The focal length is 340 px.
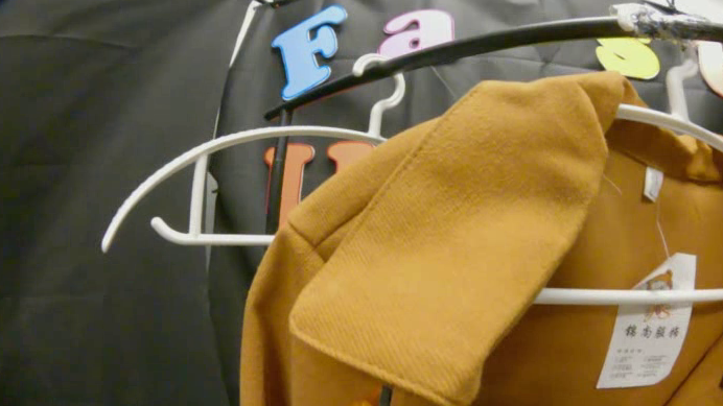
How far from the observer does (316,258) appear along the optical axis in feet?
0.376

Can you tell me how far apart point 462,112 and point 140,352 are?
0.904 m

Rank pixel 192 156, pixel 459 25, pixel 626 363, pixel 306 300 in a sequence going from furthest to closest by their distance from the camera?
pixel 459 25, pixel 192 156, pixel 626 363, pixel 306 300

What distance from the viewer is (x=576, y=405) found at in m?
0.113

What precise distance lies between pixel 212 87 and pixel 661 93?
45.77 inches

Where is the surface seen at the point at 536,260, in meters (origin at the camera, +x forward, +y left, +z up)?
(0.081, -0.047, -0.017)

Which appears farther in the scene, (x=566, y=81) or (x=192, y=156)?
(x=192, y=156)

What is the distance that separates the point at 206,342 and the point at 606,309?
36.75 inches

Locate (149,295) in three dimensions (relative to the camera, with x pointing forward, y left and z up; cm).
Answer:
(68.6, 53.6, -23.2)

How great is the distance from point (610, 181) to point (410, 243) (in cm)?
10.9

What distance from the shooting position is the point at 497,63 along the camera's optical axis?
0.689 metres

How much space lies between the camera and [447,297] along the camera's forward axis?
0.259 feet

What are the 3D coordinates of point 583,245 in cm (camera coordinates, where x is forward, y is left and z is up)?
(12.1, -9.4, -1.8)

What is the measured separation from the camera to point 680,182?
0.117 meters

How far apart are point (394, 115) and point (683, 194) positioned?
27.69 inches

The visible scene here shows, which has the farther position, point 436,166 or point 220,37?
point 220,37

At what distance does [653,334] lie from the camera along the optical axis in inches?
4.21

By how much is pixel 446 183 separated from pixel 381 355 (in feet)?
0.187

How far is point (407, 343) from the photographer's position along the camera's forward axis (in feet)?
0.236

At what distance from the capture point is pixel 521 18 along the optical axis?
2.211ft

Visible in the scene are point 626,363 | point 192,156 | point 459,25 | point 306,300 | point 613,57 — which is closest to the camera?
point 306,300

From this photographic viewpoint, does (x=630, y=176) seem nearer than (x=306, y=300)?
No

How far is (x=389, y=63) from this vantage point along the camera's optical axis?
257 mm
